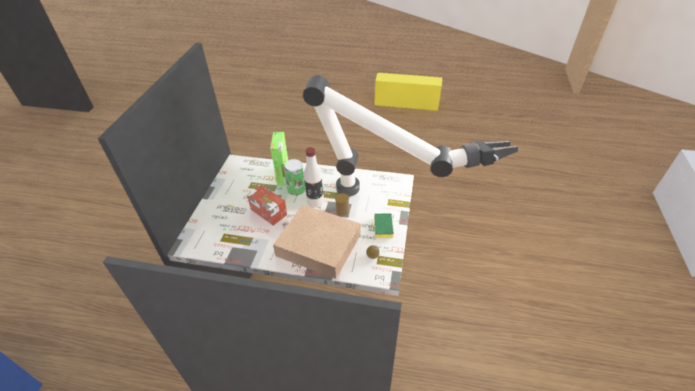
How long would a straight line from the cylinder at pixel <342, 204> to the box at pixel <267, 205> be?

25 centimeters

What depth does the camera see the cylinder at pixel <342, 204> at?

141 centimeters

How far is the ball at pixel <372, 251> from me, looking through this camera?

129 centimeters

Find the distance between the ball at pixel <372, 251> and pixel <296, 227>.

25 centimeters

